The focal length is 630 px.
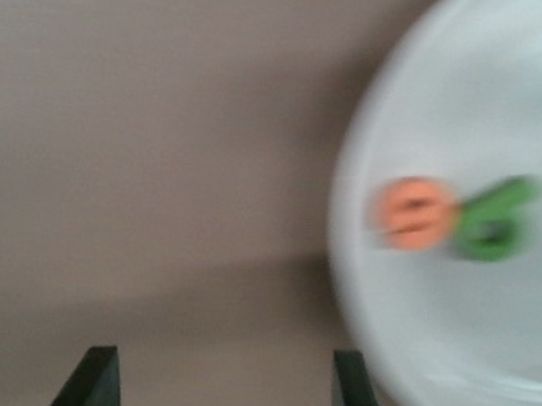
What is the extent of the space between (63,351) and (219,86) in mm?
123

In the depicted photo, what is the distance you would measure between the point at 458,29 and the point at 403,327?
113 mm

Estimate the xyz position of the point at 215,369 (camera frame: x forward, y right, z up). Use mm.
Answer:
(254, -22, -66)

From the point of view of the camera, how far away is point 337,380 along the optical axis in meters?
0.144

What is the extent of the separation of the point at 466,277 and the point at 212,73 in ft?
0.399

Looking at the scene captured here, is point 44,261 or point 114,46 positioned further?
point 44,261

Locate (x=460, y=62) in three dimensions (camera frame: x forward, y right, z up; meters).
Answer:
(0.213, 0.065, 0.049)

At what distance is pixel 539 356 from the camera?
249mm

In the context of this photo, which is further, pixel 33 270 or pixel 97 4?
pixel 33 270

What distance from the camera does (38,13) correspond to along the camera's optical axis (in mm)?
214

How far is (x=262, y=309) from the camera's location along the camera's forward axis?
0.246 metres

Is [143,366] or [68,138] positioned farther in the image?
[143,366]

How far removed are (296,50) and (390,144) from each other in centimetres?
4.7

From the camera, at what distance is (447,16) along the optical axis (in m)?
0.201

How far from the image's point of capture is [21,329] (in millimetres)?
249

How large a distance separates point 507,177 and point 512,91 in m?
0.031

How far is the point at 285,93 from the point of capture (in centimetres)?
22.2

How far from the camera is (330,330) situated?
0.249m

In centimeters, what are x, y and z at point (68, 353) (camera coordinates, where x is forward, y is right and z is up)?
(25.2, -8.0, -5.9)

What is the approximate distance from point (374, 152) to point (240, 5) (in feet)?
0.230

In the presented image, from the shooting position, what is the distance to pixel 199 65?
0.720 feet
